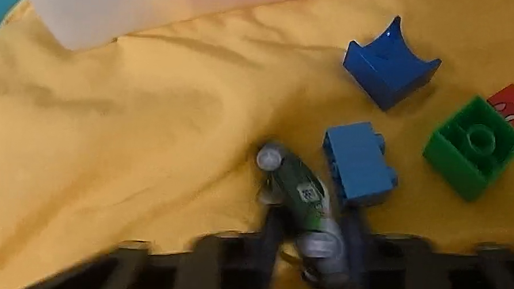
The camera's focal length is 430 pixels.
**Which way, left or right in the image, would the dark blue arch block @ (390, 71) be shoved if the dark green toy car were pushed straight into it?
(1) right
(2) left**
(1) right

**If things can only be pushed leftward in the camera's view, which of the dark green toy car or the green brick @ (473, 148) should be pushed to widen the gap between them?
(1) the dark green toy car
(2) the green brick**
(1) the dark green toy car

**After flipping this image so top swaps with bottom, is the dark blue arch block @ (390, 71) on the left or right?
(1) right
(2) left**
(1) right

**Held up as a printed transparency and seen from its printed side, which side of the light blue brick @ (358, 166) would the green brick @ (473, 148) be on, left or right?
(1) right
(2) left**
(1) right

**If you read the image row by row starting at the bottom edge, which of the green brick @ (473, 148) or the dark green toy car comes up first?
(1) the green brick
(2) the dark green toy car**
(2) the dark green toy car

